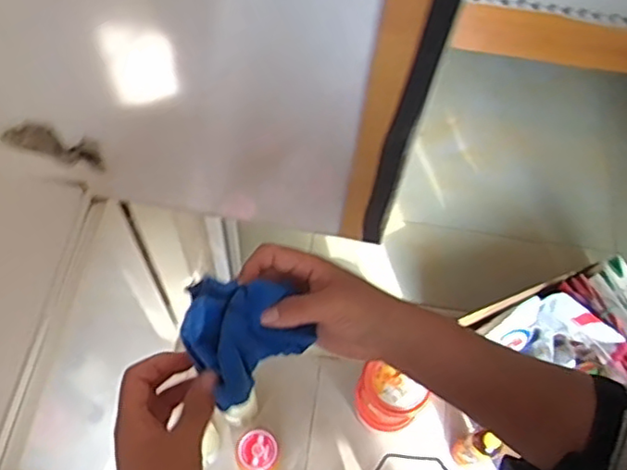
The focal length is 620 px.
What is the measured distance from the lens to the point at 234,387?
39.6 cm

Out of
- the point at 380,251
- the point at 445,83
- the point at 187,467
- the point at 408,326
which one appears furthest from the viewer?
the point at 445,83

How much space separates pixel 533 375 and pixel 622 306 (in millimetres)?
949

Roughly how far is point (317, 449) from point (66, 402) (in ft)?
1.779

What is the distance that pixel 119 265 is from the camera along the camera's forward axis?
1.112 meters

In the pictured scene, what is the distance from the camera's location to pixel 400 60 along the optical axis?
505mm

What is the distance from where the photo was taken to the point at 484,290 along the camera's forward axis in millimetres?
1690

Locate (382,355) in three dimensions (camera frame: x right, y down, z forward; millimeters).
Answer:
(49, 86, 446)

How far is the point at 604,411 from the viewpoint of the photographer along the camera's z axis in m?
0.441

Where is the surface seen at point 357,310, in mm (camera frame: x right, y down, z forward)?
(30, 50, 417)

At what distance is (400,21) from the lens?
0.474 m

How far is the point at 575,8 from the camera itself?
1.710 metres

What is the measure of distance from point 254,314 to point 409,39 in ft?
0.807

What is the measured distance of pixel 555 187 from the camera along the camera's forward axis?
1.875m

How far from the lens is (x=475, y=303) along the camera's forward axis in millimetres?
1682

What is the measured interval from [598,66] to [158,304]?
1574 millimetres

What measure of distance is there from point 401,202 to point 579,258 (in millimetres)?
516

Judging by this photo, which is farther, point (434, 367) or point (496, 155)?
point (496, 155)

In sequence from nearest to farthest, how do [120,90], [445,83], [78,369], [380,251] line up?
[120,90], [78,369], [380,251], [445,83]

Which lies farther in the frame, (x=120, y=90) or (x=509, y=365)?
(x=120, y=90)

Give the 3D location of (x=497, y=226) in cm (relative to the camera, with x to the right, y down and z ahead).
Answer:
(57.0, -2.7, 193.2)

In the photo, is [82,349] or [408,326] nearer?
[408,326]

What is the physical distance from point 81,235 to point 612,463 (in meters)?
0.623
